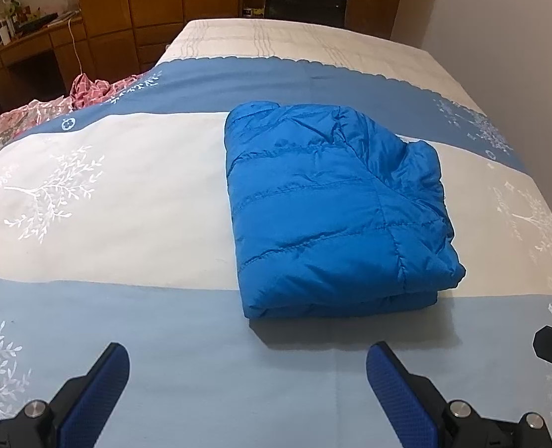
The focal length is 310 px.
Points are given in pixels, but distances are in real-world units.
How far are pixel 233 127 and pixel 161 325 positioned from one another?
0.885 ft

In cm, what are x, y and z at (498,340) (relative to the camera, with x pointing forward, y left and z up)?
(30.2, -29.9, -13.7)

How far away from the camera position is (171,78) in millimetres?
633

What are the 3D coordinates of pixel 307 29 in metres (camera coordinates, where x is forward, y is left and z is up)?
(1.019, -0.137, 0.769)

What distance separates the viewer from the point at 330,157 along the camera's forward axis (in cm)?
32.6

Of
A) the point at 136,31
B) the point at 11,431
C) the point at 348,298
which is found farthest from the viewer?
the point at 136,31

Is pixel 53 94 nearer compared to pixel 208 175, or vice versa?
pixel 208 175

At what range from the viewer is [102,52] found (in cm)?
181.7

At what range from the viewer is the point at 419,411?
0.225 feet

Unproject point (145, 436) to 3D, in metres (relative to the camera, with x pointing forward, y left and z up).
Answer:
(0.207, 0.115, -0.189)

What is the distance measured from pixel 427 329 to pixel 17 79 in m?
3.096

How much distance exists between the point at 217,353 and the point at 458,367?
0.270 m

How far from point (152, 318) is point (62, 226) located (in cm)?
20.8

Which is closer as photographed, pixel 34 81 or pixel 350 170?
pixel 350 170

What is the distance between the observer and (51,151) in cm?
46.6

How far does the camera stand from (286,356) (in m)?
0.274

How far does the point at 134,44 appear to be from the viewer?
1836 millimetres

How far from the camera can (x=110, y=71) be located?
6.412 ft

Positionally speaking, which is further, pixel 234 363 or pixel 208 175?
pixel 208 175

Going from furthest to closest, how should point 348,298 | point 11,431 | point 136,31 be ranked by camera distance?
point 136,31 > point 348,298 > point 11,431

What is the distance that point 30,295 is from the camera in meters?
0.281

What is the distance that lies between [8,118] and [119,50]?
1.041 meters

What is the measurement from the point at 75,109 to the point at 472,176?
1400 millimetres
